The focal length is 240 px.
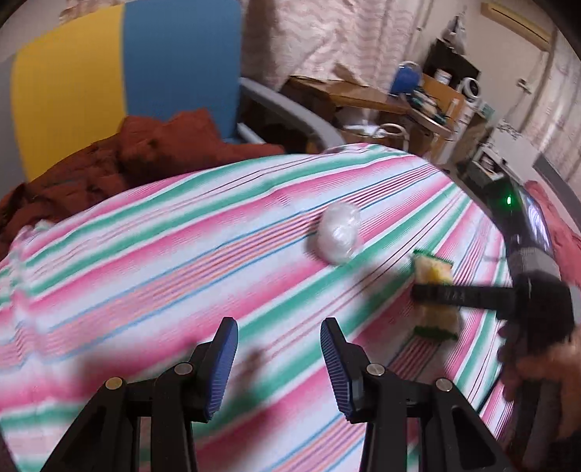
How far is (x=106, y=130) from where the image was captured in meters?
0.491

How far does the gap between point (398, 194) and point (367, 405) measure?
355 mm

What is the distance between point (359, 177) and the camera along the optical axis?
35.6 cm

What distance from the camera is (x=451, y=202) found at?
0.401 m

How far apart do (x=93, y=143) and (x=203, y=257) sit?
582 millimetres

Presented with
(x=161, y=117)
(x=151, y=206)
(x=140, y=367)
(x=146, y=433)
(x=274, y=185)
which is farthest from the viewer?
(x=161, y=117)

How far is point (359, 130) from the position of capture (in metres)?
0.824

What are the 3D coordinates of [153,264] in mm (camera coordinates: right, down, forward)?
(-124, 24, 191)

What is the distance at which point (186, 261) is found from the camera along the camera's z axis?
0.202m

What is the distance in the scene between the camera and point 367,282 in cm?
23.0

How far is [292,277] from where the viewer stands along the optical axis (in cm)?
21.6

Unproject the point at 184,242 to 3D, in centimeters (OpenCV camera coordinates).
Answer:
(-10.1, 0.5, 21.4)

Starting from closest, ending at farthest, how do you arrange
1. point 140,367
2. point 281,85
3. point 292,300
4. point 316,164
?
point 140,367 < point 292,300 < point 316,164 < point 281,85

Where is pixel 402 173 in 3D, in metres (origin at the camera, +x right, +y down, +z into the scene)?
(0.210, -0.121, 0.410)

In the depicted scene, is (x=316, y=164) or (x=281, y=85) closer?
(x=316, y=164)

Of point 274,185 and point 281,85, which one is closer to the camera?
point 274,185

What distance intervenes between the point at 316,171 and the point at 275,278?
0.581 feet

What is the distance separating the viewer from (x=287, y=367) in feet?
0.530

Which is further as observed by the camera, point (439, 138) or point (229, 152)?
point (439, 138)

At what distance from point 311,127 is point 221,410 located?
20.82 inches

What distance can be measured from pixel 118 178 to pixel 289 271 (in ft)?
1.379

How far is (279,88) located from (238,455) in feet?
3.018

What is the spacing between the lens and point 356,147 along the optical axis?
413 millimetres
